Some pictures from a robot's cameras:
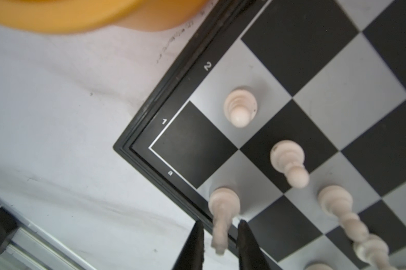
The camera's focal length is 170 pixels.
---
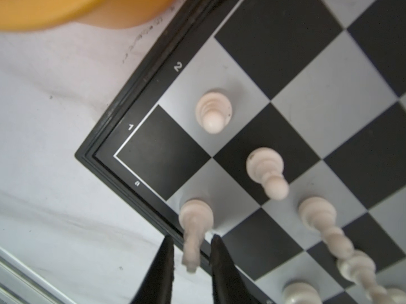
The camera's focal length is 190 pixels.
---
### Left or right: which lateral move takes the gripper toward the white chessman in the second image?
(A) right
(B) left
(A)

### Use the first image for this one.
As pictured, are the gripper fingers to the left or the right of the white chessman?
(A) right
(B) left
(B)

